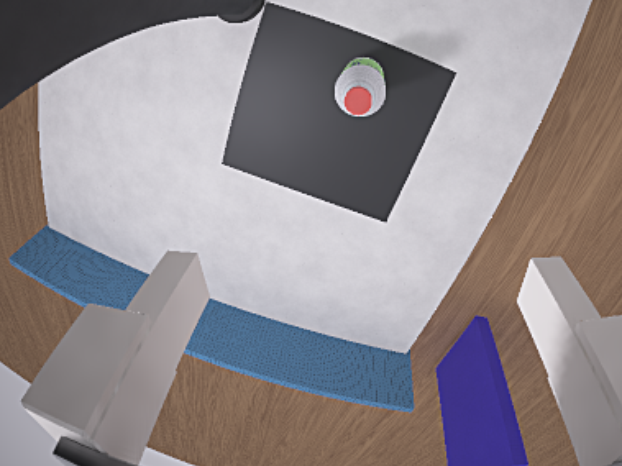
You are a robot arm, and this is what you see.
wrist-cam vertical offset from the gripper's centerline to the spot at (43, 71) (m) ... 0.073 up
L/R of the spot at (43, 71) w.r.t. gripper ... left
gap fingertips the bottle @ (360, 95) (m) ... 0.299
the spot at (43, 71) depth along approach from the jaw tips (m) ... 0.031
